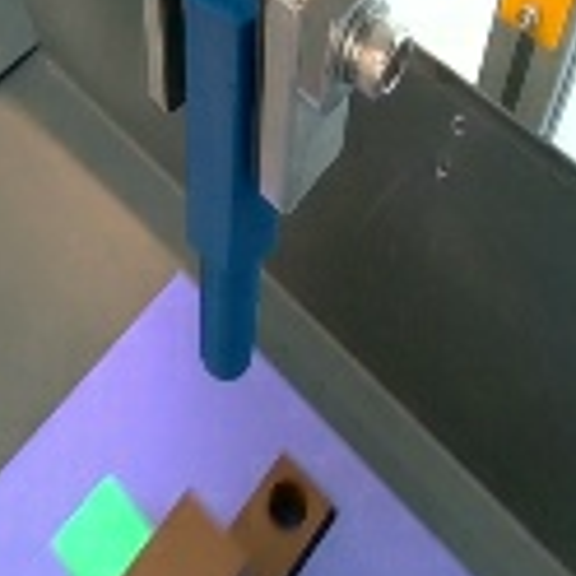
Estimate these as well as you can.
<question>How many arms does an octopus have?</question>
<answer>An octopus has eight arms.</answer>
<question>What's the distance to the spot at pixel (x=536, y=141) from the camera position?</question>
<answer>13.2 inches</answer>
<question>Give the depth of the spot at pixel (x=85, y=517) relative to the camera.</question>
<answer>11.2 inches</answer>
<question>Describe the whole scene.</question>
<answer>A metal gripper holds a blue peg pointing down over a purple sheet. Brown block-like pieces, one with a dark round hole, and a bright green patch are near the bottom edge. A dark grey wall-like panel runs along the right, with a bit of orange in the top corner.</answer>
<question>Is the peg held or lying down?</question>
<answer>Held upright in the gripper</answer>
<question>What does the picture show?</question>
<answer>A gripper holds a blue peg above a purple surface with a brown block that has a dark round hole and a bright green patch.</answer>
